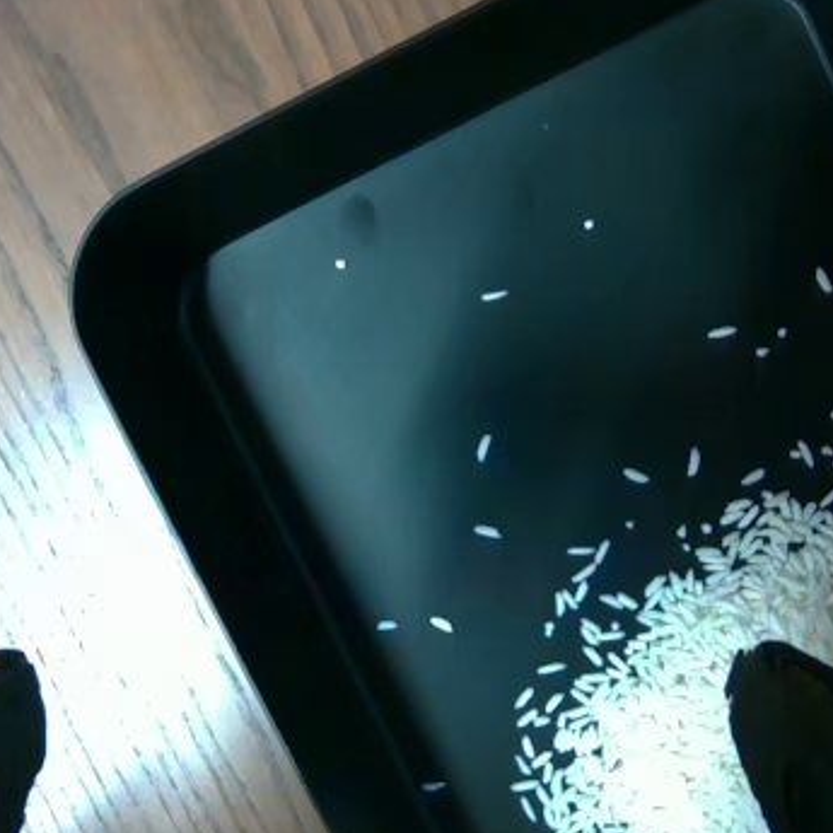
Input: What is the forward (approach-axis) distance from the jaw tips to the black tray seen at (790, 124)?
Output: 4.8 in.
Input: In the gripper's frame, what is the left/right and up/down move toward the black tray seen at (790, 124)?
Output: Right 3.8 in, then up 2.1 in.
